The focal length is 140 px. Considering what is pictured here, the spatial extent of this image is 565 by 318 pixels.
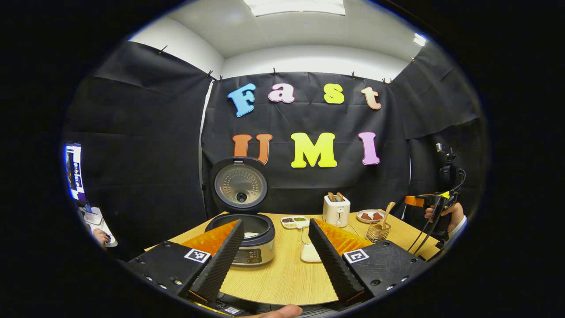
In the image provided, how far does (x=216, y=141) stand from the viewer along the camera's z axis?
3.547 ft

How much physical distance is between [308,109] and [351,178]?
0.710 metres

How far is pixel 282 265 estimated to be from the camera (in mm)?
349

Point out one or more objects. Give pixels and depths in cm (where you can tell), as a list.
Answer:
- holder (380, 234): 38.3 cm
- counter (287, 274)
- rice cooker (247, 240): 31.8 cm

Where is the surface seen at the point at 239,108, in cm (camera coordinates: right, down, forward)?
(-36.1, -51.5, 111.0)

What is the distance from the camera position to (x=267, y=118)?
1103 millimetres

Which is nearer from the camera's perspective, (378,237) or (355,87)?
(378,237)

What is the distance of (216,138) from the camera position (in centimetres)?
108.4

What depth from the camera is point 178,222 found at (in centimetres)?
79.5

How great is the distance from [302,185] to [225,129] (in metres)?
0.819

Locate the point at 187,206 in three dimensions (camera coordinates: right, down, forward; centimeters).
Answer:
(-75.9, 42.1, 90.2)

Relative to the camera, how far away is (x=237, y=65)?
5.355 feet

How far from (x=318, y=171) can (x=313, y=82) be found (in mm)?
899

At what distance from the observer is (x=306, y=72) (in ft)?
3.537

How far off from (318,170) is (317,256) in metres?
0.729

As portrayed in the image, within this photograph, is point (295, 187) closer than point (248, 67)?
Yes

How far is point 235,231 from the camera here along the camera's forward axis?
111 millimetres

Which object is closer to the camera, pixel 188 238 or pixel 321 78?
pixel 188 238
